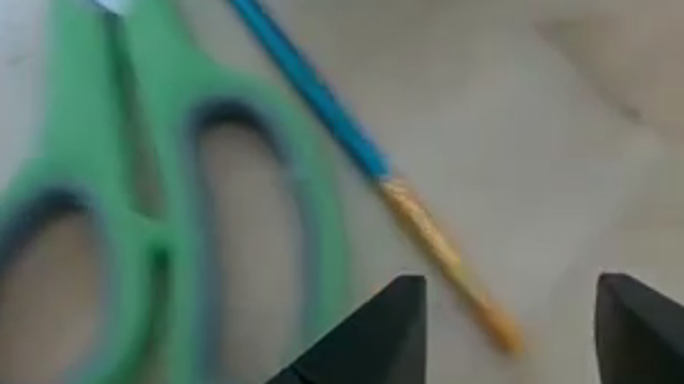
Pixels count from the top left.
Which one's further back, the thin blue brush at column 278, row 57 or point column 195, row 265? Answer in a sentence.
Between the thin blue brush at column 278, row 57 and point column 195, row 265, the one lying at greater depth is the thin blue brush at column 278, row 57.
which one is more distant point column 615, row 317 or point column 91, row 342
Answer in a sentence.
Comparing point column 615, row 317 with point column 91, row 342, the object at greater depth is point column 91, row 342.
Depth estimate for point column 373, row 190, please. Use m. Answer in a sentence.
From the viewpoint of this photo, point column 373, row 190 is 0.152 meters away.
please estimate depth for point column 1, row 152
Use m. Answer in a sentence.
From the lens, point column 1, row 152 is about 0.160 meters away.
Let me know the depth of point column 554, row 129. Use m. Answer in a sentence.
The camera is separated from point column 554, row 129 by 0.155 meters.
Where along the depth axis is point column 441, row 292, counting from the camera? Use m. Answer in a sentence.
In this image, the depth of point column 441, row 292 is roughly 0.143 meters.
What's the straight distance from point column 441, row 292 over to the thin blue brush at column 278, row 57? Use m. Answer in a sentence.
The direct distance between point column 441, row 292 and the thin blue brush at column 278, row 57 works out to 0.062 meters.
